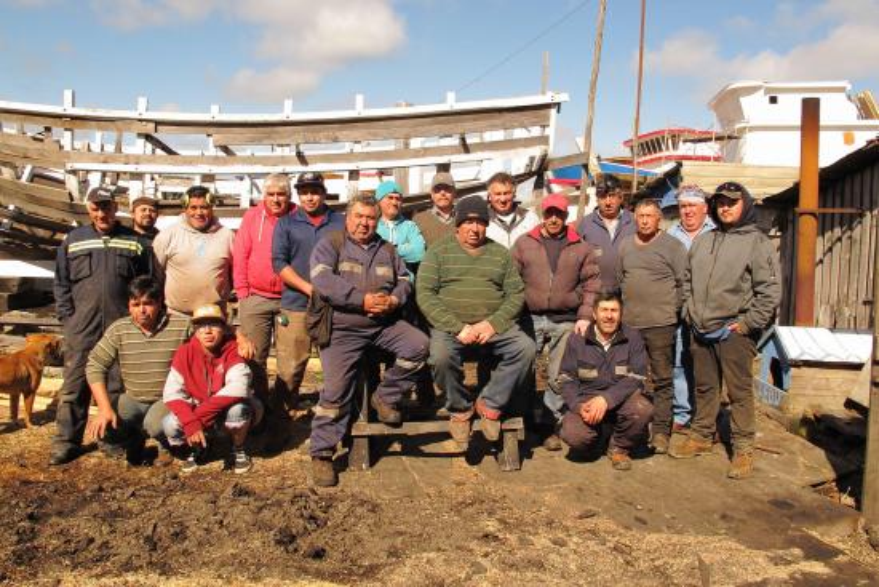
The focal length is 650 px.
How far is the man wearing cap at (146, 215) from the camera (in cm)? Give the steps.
Opposite edges: (147, 196), (147, 240)
Real size ≈ 33.7 cm
Size in pixels = 240 − 196 = 44 px
Distance = focal length × real size ÷ size in pixels = 650 × 33.7 ÷ 44 = 497.8 cm
